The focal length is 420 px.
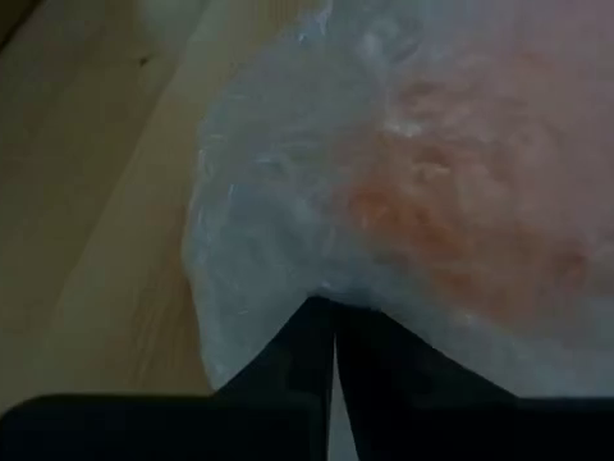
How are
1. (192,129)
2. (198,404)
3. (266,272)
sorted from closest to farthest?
(198,404)
(266,272)
(192,129)

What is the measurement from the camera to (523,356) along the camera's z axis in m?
0.13

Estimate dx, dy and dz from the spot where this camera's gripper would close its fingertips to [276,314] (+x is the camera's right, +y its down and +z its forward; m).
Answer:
(-0.015, 0.005, 0.013)

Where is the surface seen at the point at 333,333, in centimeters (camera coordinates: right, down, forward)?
(0.5, 2.1, 8.3)

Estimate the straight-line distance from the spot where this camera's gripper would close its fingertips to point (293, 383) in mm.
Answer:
51

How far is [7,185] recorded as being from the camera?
0.15 metres

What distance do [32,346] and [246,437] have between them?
12.9 cm

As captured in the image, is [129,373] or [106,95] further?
[106,95]

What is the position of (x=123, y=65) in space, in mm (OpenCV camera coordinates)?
(-85, -76, 188)

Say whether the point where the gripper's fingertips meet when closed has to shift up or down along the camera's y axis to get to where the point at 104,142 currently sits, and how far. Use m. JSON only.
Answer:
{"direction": "up", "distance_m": 0.056}

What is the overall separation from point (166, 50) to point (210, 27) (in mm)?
27

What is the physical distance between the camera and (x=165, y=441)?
3.4cm

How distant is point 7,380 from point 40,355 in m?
0.01

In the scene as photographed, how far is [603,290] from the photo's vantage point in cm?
13.4

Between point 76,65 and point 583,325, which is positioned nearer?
point 583,325

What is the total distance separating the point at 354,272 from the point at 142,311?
73mm

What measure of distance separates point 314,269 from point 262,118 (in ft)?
0.21

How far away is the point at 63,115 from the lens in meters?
0.17

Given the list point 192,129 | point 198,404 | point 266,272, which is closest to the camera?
point 198,404

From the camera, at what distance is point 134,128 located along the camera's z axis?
17.3cm

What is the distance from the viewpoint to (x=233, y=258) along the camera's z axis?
127mm

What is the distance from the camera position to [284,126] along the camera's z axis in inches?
5.93

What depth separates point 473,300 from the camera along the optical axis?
12.9 cm

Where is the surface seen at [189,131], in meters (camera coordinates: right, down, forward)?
(-0.050, -0.042, 0.175)

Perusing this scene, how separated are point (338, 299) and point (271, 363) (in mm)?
36

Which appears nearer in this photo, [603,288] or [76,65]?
[603,288]

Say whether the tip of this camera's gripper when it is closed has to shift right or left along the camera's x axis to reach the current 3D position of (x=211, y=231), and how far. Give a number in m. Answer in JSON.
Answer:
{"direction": "left", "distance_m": 0.037}
